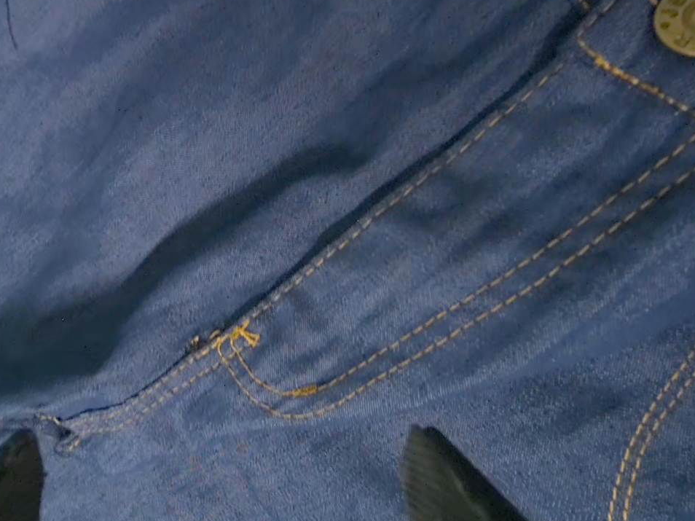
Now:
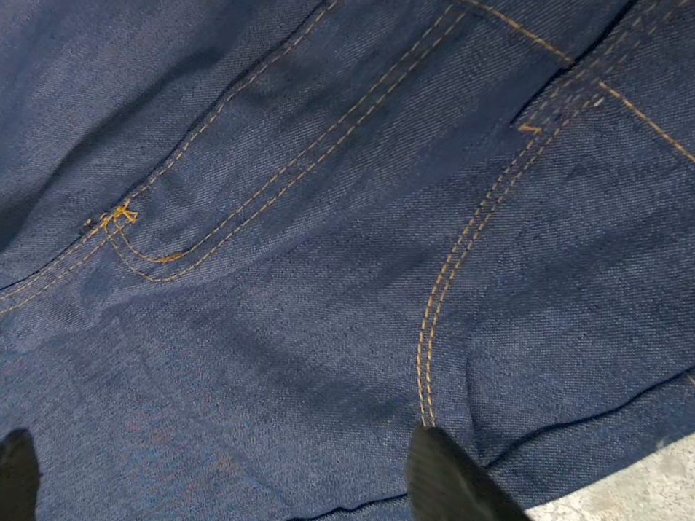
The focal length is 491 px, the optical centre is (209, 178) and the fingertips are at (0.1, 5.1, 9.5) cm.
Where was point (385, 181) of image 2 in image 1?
[599, 335]
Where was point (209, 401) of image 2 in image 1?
out of view
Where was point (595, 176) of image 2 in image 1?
out of view
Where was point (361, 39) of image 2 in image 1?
[556, 155]
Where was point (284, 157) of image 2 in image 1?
[457, 291]
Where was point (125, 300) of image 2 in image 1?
[243, 432]
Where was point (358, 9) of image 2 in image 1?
[548, 116]
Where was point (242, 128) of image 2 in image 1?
[399, 252]
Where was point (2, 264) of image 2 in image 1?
[95, 387]
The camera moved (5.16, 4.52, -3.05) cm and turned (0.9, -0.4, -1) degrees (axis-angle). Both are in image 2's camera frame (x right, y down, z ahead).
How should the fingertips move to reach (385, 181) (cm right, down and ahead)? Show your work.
Same point in image 1: (599, 335)
Lens distortion: small
Without the rotation = (599, 335) rotated by (-0.9, 0.4, 1) degrees = (604, 351)
Parallax in x = 604 - 385 = 219 px
Pixels from centre = 604 - 209 = 395 px
Depth = (focal length * move right - pixels from centre * move ahead) / parallax = (491 * 5.16 - 395 * (-3.05)) / 219 = (2533.56 - (-1204.75)) / 219 = 3738.31 / 219 = 17.1 cm
Right of the camera = (x - centre x) * depth / focal length = (385 - 209) * 17.1 / 491 = 6.1 cm
Down from the camera = (y - centre y) * depth / focal length = (181 - 178) * 17.1 / 491 = 0.1 cm
Offset = (right, down, depth) - fingertips = (6.1, 0.1, 17.1) - (0.1, 5.1, 9.5) = (6.0, -5.0, 7.6) cm
If I closed now, would that point be between the fingertips? no
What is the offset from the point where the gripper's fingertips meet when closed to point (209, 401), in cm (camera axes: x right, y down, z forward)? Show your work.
Same point in image 1: out of view, so can't triangulate
Depth ≈ 23.6 cm
Right of the camera ≈ 0.0 cm
Down from the camera ≈ 10.0 cm
Offset = (right, down, depth) - fingertips = (0.0, 10.0, 23.6) - (0.1, 5.1, 9.5) = (-0.1, 4.9, 14.1) cm
If I closed now, would that point be between the fingertips? no
